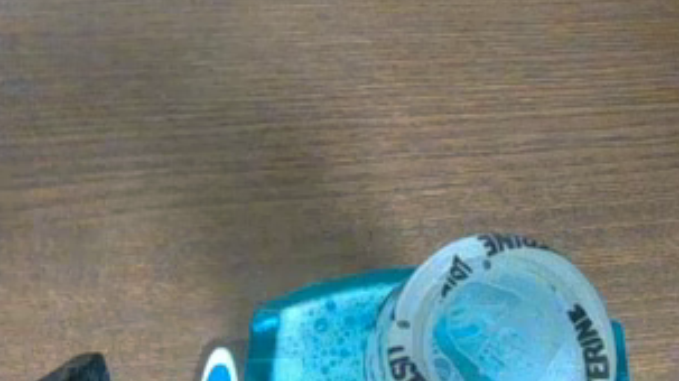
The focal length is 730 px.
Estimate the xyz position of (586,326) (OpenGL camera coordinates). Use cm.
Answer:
(3.7, -2.0, -10.9)

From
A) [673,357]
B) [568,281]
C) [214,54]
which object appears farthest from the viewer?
[214,54]

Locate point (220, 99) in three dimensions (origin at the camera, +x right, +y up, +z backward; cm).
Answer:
(-4.7, 3.7, -29.4)

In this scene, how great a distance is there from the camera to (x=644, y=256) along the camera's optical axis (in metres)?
0.284

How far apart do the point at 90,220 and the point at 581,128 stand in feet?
0.650

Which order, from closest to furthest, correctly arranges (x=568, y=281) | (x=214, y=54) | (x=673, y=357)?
(x=568, y=281)
(x=673, y=357)
(x=214, y=54)

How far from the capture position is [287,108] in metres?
0.295

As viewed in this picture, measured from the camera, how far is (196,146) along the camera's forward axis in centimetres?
28.8

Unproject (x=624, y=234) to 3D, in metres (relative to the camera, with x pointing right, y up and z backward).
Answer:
(0.114, -0.017, -0.286)

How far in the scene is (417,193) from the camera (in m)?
0.286

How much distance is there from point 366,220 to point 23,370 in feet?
0.425

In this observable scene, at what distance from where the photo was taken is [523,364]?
0.349 feet

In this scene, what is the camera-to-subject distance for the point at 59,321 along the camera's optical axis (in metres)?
0.265

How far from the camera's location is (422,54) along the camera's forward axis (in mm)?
306

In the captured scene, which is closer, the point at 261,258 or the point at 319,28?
the point at 261,258

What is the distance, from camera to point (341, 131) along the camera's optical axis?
0.961 ft

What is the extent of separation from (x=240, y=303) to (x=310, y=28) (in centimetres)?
11.8

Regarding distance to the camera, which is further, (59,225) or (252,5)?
(252,5)

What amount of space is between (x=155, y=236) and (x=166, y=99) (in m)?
0.056

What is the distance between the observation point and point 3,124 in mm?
287

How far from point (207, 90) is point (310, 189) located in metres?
0.059

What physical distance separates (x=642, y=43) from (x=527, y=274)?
24.5 centimetres

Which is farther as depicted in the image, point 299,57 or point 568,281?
point 299,57
